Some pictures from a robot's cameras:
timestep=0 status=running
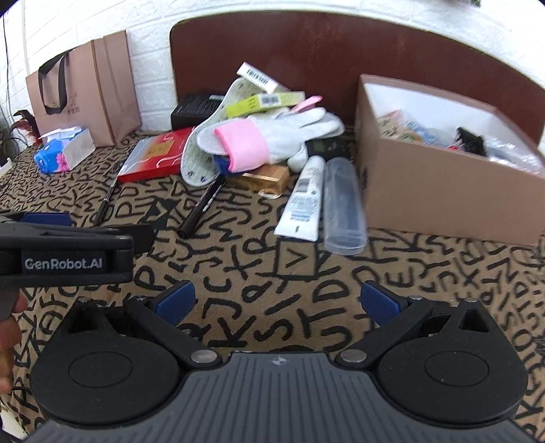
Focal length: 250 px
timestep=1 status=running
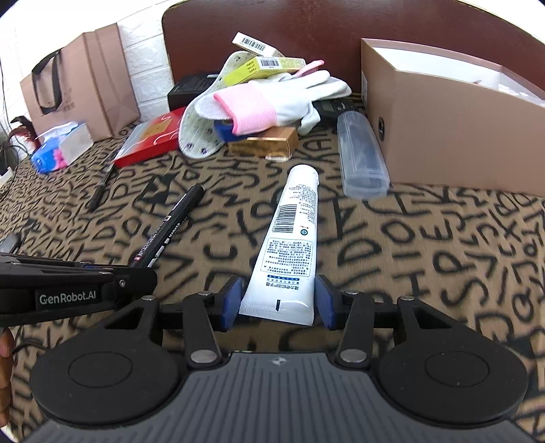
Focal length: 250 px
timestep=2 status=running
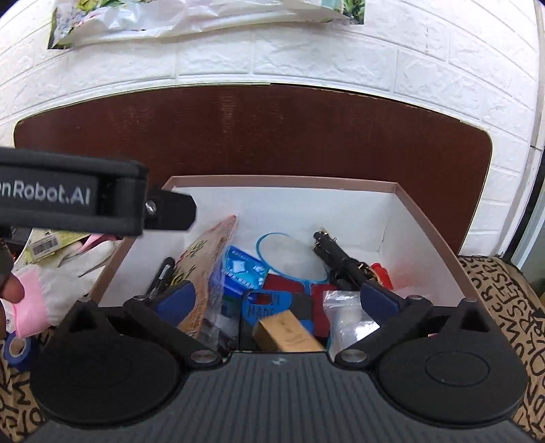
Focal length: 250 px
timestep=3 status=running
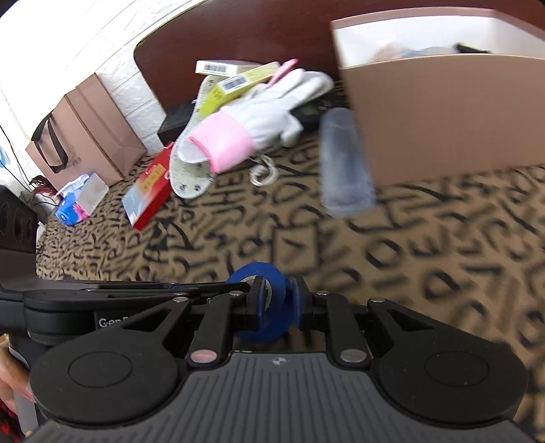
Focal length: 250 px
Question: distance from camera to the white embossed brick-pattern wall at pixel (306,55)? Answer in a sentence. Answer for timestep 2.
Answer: In camera coordinates, the white embossed brick-pattern wall at pixel (306,55) has a depth of 27.6 cm.

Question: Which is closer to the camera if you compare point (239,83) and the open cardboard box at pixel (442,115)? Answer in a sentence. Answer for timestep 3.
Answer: Comparing how far point (239,83) and the open cardboard box at pixel (442,115) are from the camera, the nearer is the open cardboard box at pixel (442,115).

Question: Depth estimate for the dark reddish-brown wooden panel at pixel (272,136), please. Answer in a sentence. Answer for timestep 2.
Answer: Looking through the camera, the dark reddish-brown wooden panel at pixel (272,136) is about 29.6 cm away.

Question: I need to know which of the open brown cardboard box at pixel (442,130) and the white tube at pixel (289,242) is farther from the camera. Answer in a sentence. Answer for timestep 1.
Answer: Between the open brown cardboard box at pixel (442,130) and the white tube at pixel (289,242), the one lying at greater depth is the open brown cardboard box.

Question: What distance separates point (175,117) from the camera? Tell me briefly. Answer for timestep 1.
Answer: The distance from the camera to point (175,117) is 34.7 cm.

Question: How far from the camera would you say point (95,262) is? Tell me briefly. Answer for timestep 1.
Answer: The range from the camera to point (95,262) is 19.5 cm.

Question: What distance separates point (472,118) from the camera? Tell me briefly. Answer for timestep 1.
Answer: Point (472,118) has a depth from the camera of 16.7 cm.

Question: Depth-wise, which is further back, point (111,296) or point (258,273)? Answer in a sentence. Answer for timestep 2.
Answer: Of point (111,296) and point (258,273), the camera is farther from point (258,273).

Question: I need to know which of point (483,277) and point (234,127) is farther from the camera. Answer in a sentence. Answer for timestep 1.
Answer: Of the pair point (483,277) and point (234,127), the one farther out is point (234,127).

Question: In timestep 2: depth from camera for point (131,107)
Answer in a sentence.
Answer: The estimated depth of point (131,107) from the camera is 27.0 cm.

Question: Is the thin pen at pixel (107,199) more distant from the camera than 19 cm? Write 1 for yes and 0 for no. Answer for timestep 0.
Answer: 1

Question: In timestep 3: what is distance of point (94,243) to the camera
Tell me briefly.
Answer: Point (94,243) lies at roughly 36.9 cm from the camera.

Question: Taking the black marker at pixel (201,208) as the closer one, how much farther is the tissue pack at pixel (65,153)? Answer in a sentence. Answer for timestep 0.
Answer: Taking the black marker at pixel (201,208) as the reference, the tissue pack at pixel (65,153) is farther away by 8.3 cm.

